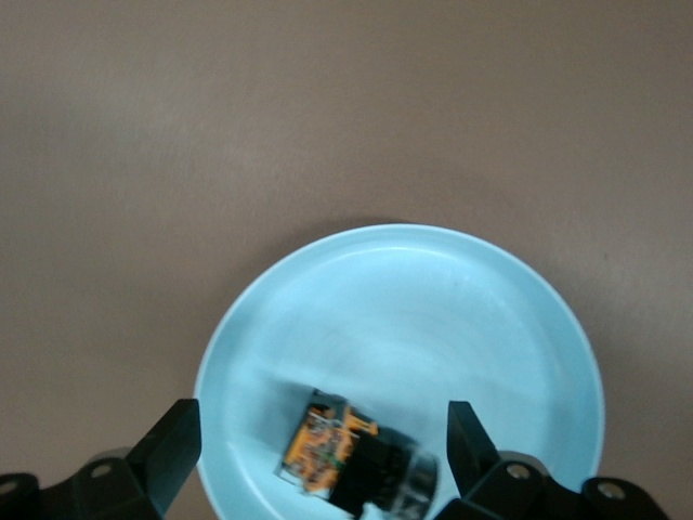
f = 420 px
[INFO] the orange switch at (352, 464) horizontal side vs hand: Right.
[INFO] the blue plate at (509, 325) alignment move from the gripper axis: 9 cm to the right, then 3 cm up.
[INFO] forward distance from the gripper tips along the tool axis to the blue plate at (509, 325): 4 cm.
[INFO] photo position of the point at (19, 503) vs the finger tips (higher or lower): Lower.
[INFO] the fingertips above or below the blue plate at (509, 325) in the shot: Below.
